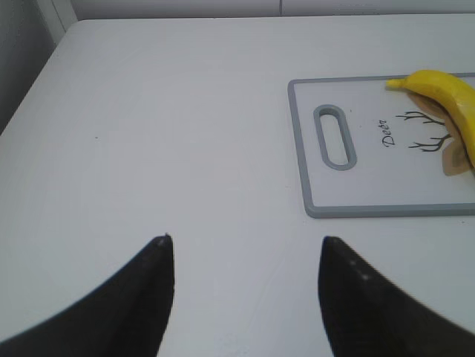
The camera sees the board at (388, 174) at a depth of 416 mm.
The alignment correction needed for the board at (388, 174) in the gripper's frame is 165 mm right and 80 mm down.
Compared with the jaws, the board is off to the right.
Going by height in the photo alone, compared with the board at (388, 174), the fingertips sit lower.
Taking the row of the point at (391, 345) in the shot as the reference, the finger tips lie above it.
